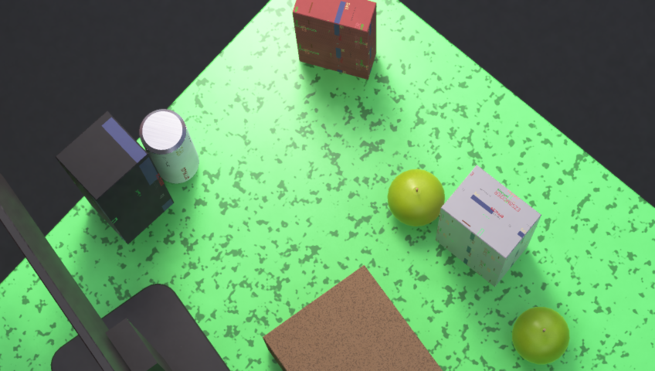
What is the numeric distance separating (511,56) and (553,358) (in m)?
1.201

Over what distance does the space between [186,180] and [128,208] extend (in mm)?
130

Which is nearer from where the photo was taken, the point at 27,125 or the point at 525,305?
the point at 525,305

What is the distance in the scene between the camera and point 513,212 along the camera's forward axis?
161.7cm

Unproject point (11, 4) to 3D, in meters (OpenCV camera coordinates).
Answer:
(-0.602, -0.346, 2.863)

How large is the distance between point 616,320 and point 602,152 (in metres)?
1.046

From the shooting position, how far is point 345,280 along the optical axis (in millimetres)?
1668

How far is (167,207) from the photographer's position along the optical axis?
1.789 m

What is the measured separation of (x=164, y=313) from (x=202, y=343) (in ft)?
0.188

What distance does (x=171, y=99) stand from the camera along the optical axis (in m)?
2.804

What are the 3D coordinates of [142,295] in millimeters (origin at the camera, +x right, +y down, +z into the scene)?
(-217, 129, 1756)

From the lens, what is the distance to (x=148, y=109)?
2.800m

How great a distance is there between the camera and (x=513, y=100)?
1.814 meters

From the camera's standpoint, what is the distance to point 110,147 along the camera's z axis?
5.231 feet

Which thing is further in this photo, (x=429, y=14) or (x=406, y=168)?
(x=429, y=14)

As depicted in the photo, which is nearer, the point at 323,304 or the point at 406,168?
the point at 323,304

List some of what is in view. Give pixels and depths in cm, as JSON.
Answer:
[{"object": "can", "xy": [169, 145], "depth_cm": 167.3}]

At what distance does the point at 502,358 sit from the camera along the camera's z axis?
5.689 feet
